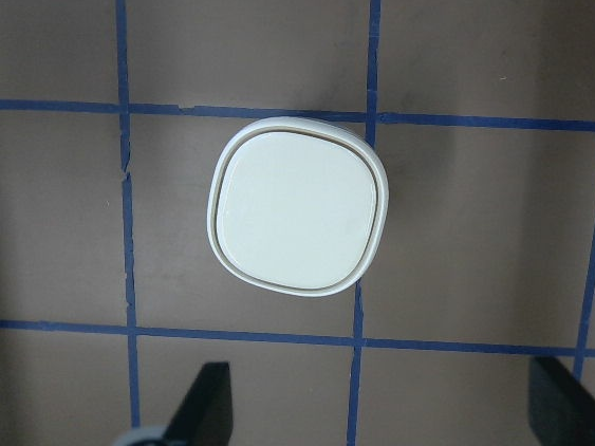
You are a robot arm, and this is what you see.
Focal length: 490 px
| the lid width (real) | 13 cm |
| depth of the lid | 36 cm |
